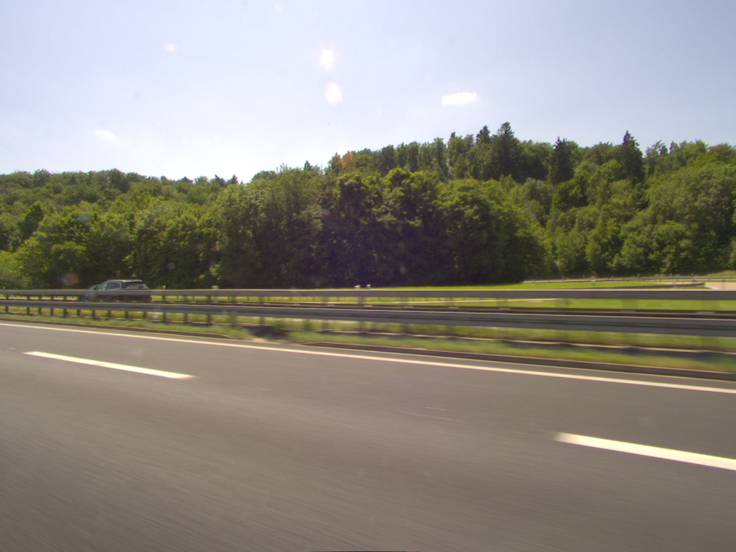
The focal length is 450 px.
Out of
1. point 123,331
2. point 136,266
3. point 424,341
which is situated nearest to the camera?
point 424,341

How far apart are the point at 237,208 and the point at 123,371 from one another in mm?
49959

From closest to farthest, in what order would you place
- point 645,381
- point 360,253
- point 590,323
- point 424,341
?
point 645,381, point 590,323, point 424,341, point 360,253

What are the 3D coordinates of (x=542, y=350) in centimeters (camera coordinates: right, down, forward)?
(373, 153, 970)

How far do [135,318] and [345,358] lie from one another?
1313 cm

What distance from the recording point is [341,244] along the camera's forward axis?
53.4 m

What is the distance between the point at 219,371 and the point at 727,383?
882 cm

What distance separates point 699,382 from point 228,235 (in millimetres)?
55367

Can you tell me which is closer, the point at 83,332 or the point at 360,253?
the point at 83,332

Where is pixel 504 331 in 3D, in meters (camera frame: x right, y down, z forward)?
(3.45, 1.34, 11.37)

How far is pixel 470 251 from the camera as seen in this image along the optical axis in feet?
184

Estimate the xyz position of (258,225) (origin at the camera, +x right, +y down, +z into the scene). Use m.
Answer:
(-13.55, -5.97, 55.71)

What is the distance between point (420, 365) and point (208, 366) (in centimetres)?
418

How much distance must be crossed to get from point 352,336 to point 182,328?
6.97 meters

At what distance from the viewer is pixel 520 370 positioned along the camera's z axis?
867cm

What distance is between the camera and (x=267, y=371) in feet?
27.2

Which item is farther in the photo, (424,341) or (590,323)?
(424,341)

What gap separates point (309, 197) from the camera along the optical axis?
58351 millimetres

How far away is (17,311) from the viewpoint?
81.9 feet

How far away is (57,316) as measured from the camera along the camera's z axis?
68.2ft

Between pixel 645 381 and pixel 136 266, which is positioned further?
pixel 136 266

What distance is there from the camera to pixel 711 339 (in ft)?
28.7

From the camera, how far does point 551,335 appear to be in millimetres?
10785
